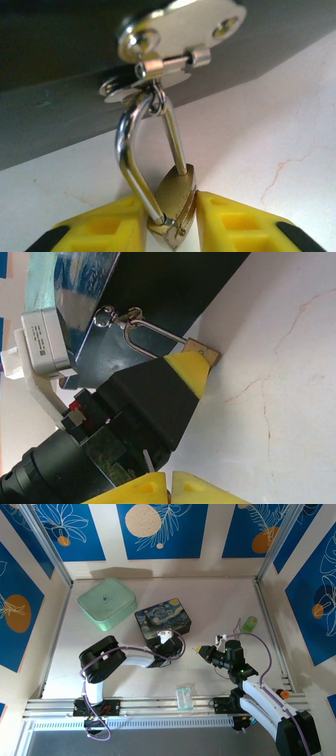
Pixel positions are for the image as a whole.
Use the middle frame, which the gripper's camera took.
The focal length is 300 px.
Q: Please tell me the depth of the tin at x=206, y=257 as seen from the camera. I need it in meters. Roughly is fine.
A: Looking through the camera, the tin at x=206, y=257 is about 0.20 meters away.
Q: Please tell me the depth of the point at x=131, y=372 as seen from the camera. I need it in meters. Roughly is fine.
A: Looking through the camera, the point at x=131, y=372 is about 0.18 meters away.
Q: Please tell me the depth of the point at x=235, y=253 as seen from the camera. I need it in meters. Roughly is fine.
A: Looking through the camera, the point at x=235, y=253 is about 0.20 meters away.
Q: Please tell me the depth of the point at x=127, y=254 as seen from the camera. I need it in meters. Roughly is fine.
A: Looking through the camera, the point at x=127, y=254 is about 0.18 meters away.
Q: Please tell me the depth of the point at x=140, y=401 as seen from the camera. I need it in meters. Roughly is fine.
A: Looking through the camera, the point at x=140, y=401 is about 0.18 meters away.
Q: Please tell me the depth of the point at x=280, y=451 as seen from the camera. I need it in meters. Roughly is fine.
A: Looking through the camera, the point at x=280, y=451 is about 0.17 meters away.
